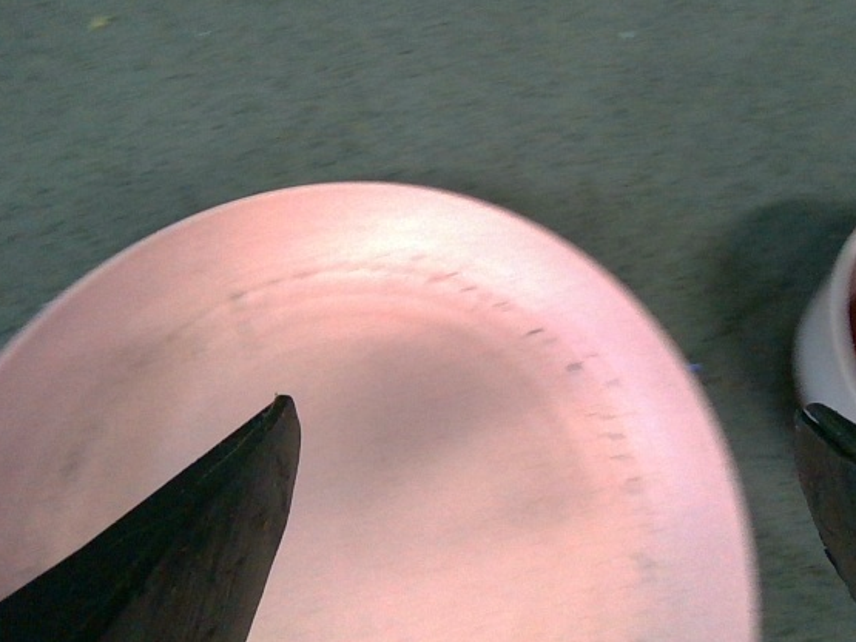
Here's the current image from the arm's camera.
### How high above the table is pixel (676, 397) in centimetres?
2.7 centimetres

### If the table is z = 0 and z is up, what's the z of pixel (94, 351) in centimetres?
1.7 centimetres

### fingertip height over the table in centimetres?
10.7 centimetres

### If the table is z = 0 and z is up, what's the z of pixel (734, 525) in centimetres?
2.9 centimetres

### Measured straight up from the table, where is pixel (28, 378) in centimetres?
2.4 centimetres

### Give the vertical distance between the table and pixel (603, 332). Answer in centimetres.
1.9 centimetres

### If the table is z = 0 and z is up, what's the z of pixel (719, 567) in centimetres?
2.3 centimetres

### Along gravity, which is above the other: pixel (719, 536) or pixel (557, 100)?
pixel (719, 536)

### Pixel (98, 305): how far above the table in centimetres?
2.4 centimetres

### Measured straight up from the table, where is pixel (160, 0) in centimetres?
0.0 centimetres

